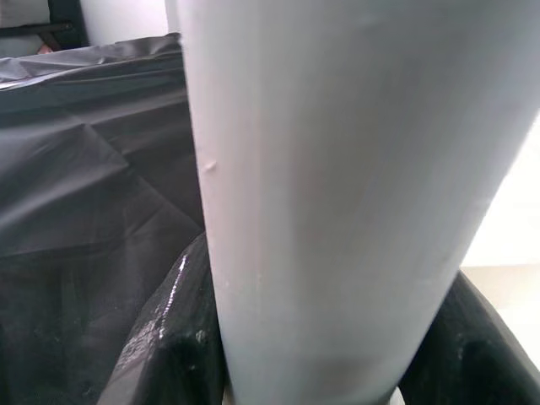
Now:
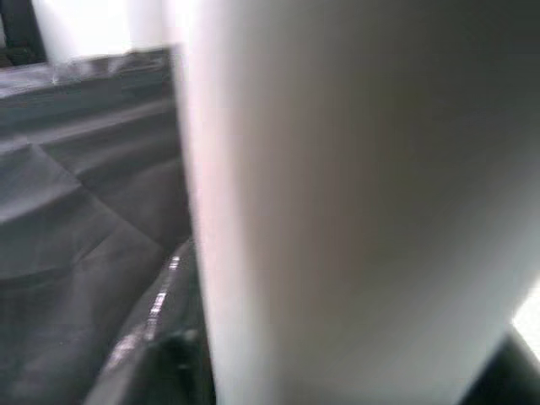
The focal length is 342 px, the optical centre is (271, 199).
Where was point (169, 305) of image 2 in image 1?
on the gripper
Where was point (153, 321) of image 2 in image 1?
on the gripper
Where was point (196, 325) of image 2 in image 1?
on the gripper
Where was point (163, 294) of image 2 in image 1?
on the gripper
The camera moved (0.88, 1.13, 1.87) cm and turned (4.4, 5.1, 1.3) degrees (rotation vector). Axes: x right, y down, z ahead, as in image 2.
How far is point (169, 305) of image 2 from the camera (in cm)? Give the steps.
Same point in image 1: it moves with the camera, so can't triangulate
Estimated depth ≈ 6.4 cm
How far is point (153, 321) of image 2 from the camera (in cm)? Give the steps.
Same point in image 1: it moves with the camera, so can't triangulate
Estimated depth ≈ 6.1 cm
